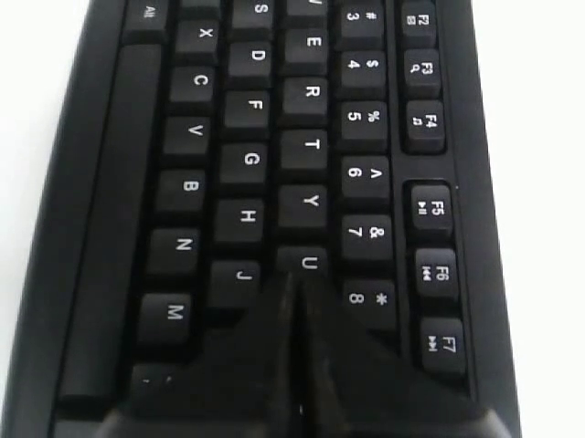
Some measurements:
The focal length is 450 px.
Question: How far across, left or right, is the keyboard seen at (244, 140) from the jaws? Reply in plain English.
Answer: Centering the tool tip on the keyboard seen at (244, 140) calls for a sideways translation of 1.7 cm to the left.

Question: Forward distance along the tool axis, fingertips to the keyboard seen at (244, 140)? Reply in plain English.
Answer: To be level with the keyboard seen at (244, 140), the gripper must still advance 4.4 cm.

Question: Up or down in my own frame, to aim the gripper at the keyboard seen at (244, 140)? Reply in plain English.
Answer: For pointing at the keyboard seen at (244, 140), the required vertical shift in the end effector's frame is up.

